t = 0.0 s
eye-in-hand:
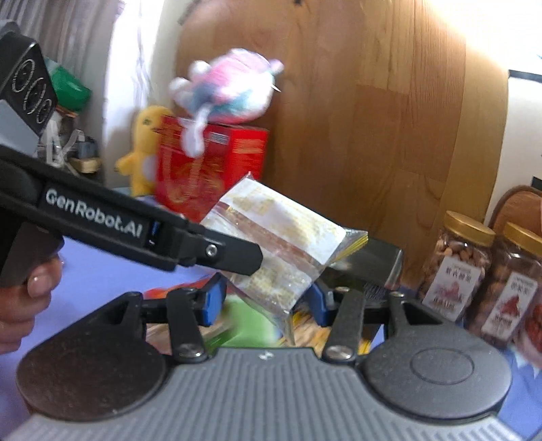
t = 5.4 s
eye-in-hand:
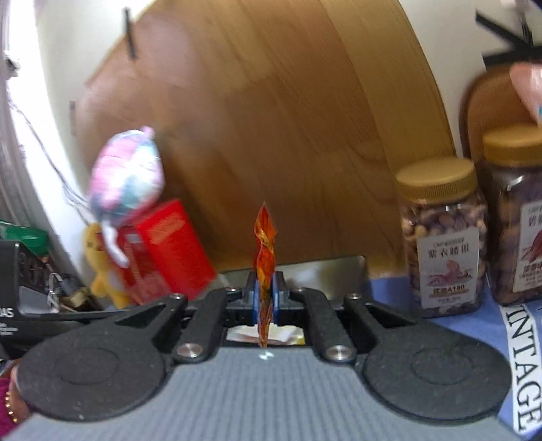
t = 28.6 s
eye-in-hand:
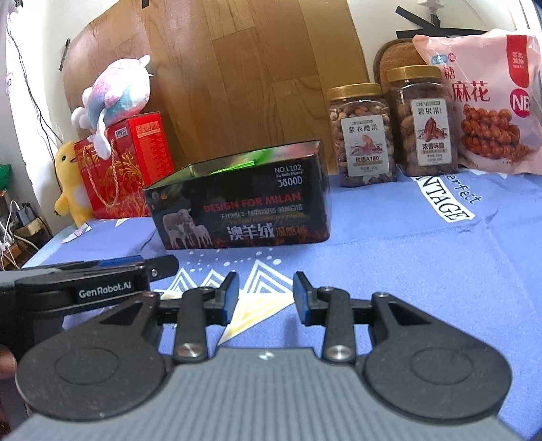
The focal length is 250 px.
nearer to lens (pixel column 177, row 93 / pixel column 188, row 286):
pixel column 188, row 286
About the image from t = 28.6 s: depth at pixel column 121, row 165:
42.7 cm
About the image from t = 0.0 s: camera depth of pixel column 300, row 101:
43.1 cm
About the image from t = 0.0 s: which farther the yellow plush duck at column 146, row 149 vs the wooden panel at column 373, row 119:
the yellow plush duck
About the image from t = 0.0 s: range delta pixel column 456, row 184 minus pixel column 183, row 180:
-15.0 cm
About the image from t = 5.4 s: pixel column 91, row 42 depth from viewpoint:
37.4 cm
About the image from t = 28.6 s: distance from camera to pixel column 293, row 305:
17.6 cm
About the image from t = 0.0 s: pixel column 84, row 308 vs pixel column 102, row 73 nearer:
pixel column 84, row 308
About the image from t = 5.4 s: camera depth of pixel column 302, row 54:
24.8 cm
